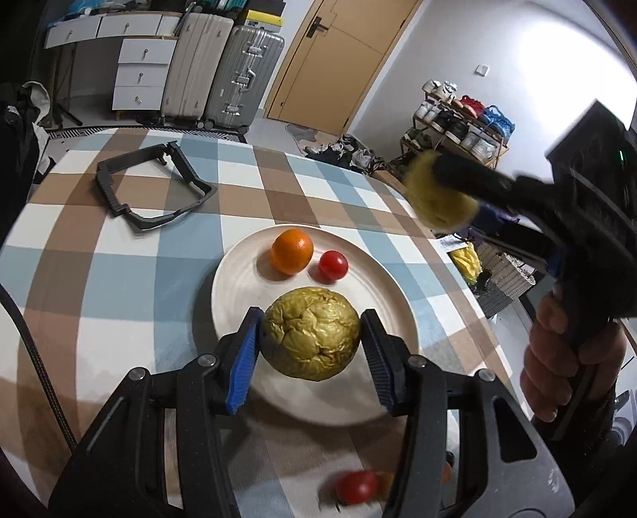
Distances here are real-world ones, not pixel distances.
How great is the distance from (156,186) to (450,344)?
1.388 feet

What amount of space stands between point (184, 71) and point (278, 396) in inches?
62.76

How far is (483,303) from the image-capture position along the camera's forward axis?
94.1 centimetres

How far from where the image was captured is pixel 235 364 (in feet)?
0.233

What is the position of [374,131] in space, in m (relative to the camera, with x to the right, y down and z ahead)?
(0.600, -1.137, 2.124)

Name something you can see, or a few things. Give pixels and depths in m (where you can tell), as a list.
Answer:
- checked tablecloth (80,279)
- cream plate (231,287): 0.188 m
- wrinkled golden-yellow fruit (313,332): 0.091 m
- small red tomato (333,265): 0.241 m

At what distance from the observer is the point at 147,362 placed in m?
0.128

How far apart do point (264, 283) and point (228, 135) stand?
1493 millimetres

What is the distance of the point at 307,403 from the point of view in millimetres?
153

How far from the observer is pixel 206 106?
1.271 meters

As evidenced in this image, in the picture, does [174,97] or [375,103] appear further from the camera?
[375,103]

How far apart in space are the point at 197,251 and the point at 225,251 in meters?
0.028

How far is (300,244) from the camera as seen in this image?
21.8cm

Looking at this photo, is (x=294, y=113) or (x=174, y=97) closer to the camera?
(x=174, y=97)

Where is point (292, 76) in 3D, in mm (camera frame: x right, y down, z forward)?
(-174, -1477, 1715)

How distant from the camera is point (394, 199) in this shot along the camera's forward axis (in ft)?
1.731

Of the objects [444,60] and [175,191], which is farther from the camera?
[444,60]

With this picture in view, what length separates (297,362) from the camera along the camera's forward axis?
0.291ft
